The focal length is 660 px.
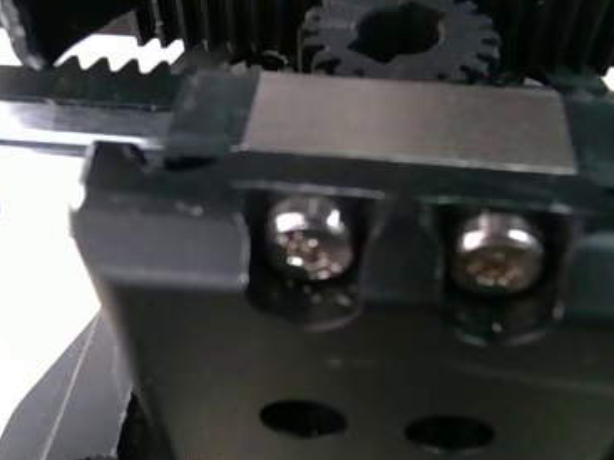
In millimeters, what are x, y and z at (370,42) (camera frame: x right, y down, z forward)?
(6, -19, 66)

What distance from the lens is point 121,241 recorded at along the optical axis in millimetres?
48

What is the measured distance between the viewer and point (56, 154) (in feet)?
0.182

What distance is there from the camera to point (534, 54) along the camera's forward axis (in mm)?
71

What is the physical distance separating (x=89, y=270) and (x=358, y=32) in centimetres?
3.3

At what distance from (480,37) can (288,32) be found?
0.023 m

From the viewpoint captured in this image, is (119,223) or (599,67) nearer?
(119,223)

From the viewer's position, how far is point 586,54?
7.1 cm

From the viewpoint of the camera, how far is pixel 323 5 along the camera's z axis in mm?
65

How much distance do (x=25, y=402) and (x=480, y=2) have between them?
64 millimetres

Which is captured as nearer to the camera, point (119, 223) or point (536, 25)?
point (119, 223)

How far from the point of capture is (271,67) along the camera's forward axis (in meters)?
0.076

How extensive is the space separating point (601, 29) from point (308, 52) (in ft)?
0.109

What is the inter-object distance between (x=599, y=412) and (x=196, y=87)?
4.3 centimetres

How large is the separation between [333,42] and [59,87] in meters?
0.025

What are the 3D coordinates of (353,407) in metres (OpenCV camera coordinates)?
(0.004, 0.015, 0.057)

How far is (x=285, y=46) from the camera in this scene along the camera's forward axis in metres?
0.074

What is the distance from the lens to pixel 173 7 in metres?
0.072

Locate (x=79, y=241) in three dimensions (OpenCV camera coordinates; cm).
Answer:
(-1.7, 0.1, 4.8)

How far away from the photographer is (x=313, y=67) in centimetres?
6.1
